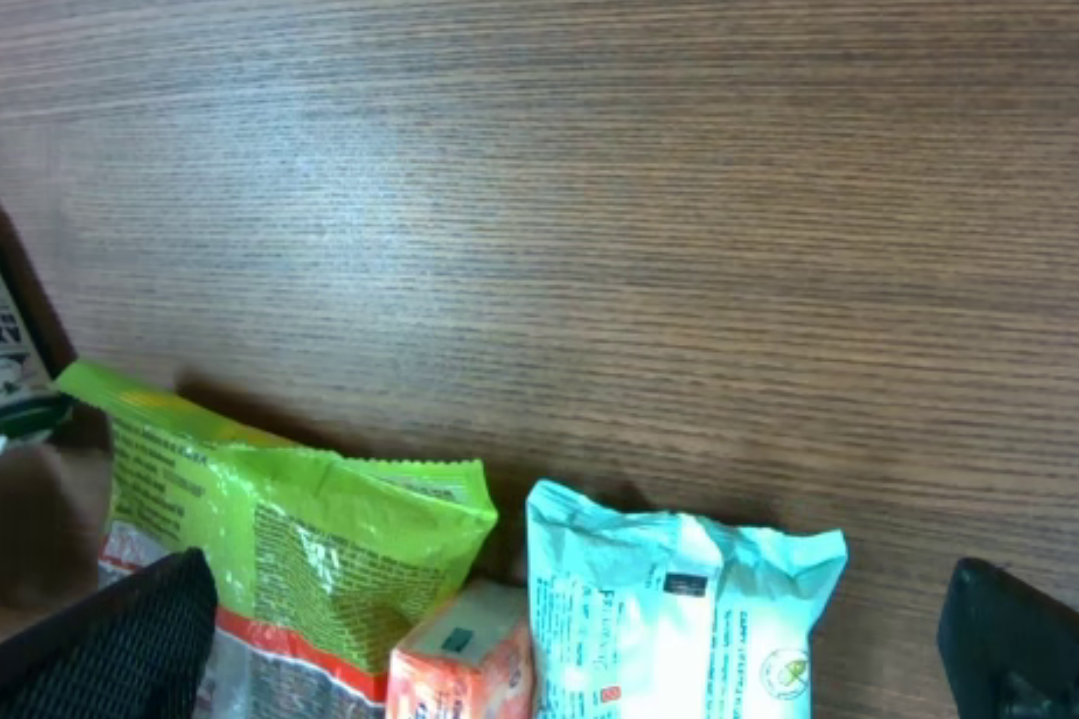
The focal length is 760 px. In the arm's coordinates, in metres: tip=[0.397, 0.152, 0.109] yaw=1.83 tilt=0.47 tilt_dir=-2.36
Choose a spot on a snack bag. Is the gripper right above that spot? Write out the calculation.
Snack bag: pixel (680, 598)
Spot straight below the gripper: (684, 431)
Offset right in the picture ~ 0.003 m
Offset up in the picture ~ -0.035 m
Picture right, in the arm's axes = (cos(yaw), sin(yaw)) = (cos(1.83), sin(1.83)) = (-0.256, 0.967)
Picture up, in the arm's axes = (-sin(yaw), cos(yaw)) = (-0.967, -0.256)
Move = offset right * picture right + offset up * picture up = 0.003 * (-0.256, 0.967) + (-0.035) * (-0.967, -0.256) = (0.033, 0.012) m
Goal = tip + move = (0.397, 0.152) + (0.033, 0.012) = (0.430, 0.164) m
Length of the move = sqrt(0.033**2 + 0.012**2) = 0.035 m
Lined up (within 0.02 m)? 0.035 >= 0.02, so no
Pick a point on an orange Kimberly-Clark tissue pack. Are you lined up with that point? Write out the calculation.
Orange Kimberly-Clark tissue pack: pixel (461, 659)
Spot straight below the gripper: (684, 431)
Offset right in the picture ~ -0.047 m
Offset up in the picture ~ -0.050 m
Picture right, in the arm's axes = (cos(yaw), sin(yaw)) = (cos(1.83), sin(1.83)) = (-0.256, 0.967)
Picture up, in the arm's axes = (-sin(yaw), cos(yaw)) = (-0.967, -0.256)
Move = offset right * picture right + offset up * picture up = -0.047 * (-0.256, 0.967) + (-0.050) * (-0.967, -0.256) = (0.060, -0.033) m
Goal = tip + move = (0.397, 0.152) + (0.060, -0.033) = (0.457, 0.119) m
Length of the move = sqrt(0.060**2 + (-0.033)**2) = 0.068 m
Lined up (within 0.02 m)? 0.068 >= 0.02, so no
